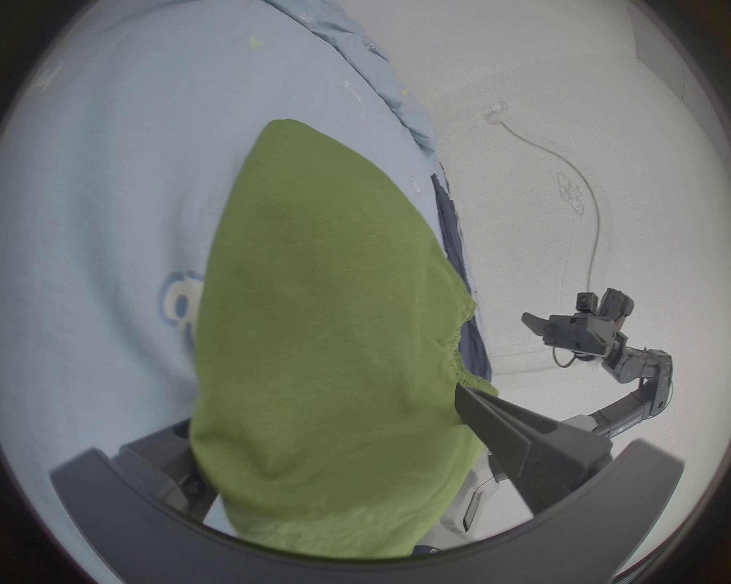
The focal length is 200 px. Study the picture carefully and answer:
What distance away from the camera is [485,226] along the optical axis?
2.578ft

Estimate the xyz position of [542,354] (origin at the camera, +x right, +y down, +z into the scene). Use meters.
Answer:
(0.680, 0.237, 0.579)

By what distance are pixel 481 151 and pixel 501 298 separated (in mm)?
787

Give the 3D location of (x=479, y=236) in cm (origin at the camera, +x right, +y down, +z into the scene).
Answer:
(51.7, -25.3, 80.0)

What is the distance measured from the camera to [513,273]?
2.271ft

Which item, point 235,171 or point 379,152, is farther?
point 379,152

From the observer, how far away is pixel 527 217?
663 mm

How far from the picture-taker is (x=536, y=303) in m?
0.621

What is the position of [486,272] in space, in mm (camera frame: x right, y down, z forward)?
(520, -86, 765)

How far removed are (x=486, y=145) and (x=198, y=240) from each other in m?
1.275

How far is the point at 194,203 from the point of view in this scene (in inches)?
2.71

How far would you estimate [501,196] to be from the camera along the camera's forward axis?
74.3 cm

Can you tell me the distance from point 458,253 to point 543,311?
469mm

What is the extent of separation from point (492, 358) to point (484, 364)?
34.6cm

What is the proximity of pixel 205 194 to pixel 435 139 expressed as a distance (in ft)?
2.856

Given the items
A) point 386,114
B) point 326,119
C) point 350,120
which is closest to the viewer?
point 326,119

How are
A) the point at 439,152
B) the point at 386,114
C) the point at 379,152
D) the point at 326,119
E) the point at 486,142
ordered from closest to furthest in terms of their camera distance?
1. the point at 326,119
2. the point at 379,152
3. the point at 386,114
4. the point at 486,142
5. the point at 439,152

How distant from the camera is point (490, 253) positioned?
759 millimetres

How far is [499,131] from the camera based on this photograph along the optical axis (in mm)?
747

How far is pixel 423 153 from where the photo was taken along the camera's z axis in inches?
25.06

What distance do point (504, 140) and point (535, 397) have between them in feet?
4.001

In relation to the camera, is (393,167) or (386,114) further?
(386,114)
